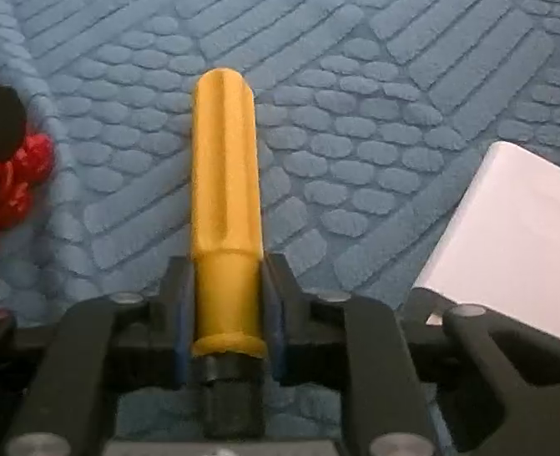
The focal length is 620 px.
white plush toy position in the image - not found
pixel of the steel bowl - not in frame
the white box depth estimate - 154 millimeters
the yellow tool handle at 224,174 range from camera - 152 millimeters
